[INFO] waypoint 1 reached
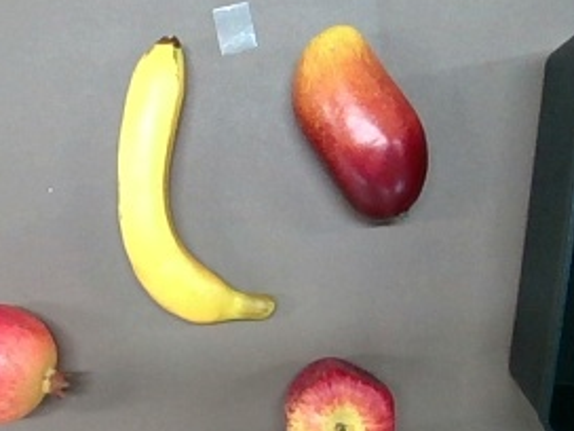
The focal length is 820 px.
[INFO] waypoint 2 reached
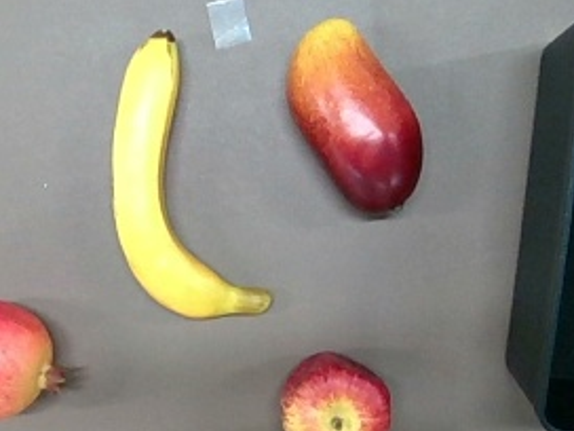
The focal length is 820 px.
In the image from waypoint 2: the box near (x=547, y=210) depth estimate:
49.8 centimeters
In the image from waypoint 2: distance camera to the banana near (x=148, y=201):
52.5 centimeters
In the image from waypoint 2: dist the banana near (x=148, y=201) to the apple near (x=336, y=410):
17.8 centimeters
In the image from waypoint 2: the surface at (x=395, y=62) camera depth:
55.3 centimeters
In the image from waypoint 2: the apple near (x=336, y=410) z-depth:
50.3 centimeters
